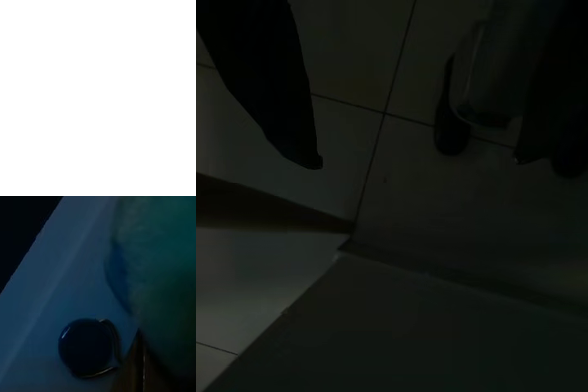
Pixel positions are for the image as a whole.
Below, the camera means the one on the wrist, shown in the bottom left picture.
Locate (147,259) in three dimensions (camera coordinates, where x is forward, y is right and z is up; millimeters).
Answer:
(72, 11, 7)

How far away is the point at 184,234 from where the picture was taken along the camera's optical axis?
2.65 inches

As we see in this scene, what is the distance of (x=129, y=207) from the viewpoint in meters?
0.077

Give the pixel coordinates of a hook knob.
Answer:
(89, 346)

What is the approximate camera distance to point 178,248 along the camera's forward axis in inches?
2.66

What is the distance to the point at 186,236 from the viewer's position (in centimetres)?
6.7

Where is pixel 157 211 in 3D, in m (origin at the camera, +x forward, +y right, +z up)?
(0.072, 0.013, 0.018)

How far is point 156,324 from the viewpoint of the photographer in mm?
72

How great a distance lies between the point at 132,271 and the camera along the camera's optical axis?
2.96 inches

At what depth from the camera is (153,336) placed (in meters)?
0.074

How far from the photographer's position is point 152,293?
0.234 feet

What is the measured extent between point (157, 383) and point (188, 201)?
40 mm
